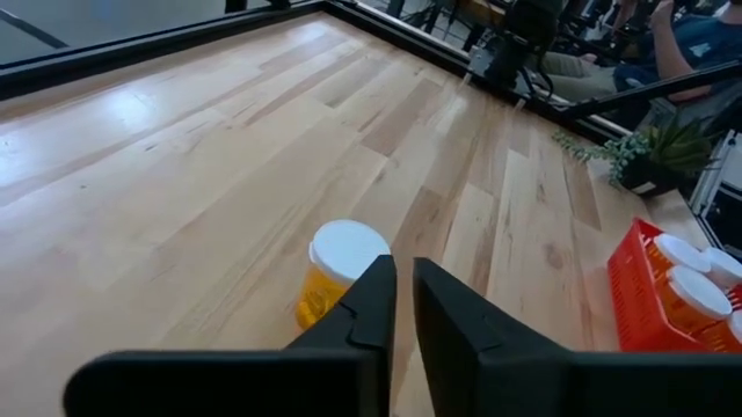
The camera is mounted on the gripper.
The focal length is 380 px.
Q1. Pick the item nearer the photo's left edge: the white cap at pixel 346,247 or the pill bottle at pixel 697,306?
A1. the white cap

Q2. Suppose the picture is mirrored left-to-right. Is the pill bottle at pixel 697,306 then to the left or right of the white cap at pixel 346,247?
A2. left

